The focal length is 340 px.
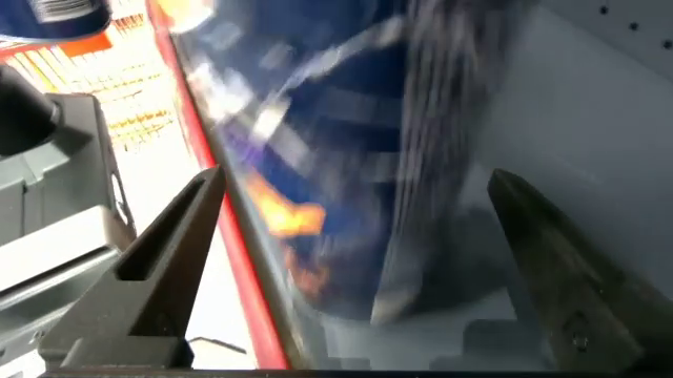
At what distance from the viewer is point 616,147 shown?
216 millimetres

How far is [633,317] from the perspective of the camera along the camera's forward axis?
67 millimetres

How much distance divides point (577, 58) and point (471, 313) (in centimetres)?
22.6

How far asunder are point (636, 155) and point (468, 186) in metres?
0.10

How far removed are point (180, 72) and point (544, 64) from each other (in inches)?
11.47

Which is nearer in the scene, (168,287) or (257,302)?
(168,287)

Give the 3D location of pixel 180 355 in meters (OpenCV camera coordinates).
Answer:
(-0.028, 0.031, 0.062)

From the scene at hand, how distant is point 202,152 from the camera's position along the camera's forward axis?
0.764 ft

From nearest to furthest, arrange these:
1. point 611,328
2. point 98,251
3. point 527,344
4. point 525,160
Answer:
point 611,328 → point 527,344 → point 525,160 → point 98,251

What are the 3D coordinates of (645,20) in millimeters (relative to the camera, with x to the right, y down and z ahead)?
(203, -109, 228)

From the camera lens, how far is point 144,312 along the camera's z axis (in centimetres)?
6.9

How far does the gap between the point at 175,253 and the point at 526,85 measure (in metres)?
0.27

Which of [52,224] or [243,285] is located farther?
[52,224]

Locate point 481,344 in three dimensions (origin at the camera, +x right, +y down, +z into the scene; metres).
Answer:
(0.067, 0.073, 0.158)

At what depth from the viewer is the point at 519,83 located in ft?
0.85

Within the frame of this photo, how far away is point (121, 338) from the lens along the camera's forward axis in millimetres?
63

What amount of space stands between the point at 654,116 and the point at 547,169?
0.09m

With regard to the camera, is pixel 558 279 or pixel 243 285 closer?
pixel 558 279

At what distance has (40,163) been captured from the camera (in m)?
0.38

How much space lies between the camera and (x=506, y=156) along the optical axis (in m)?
0.22

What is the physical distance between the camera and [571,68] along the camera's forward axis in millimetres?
266

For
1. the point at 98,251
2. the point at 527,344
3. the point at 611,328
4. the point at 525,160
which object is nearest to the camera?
the point at 611,328
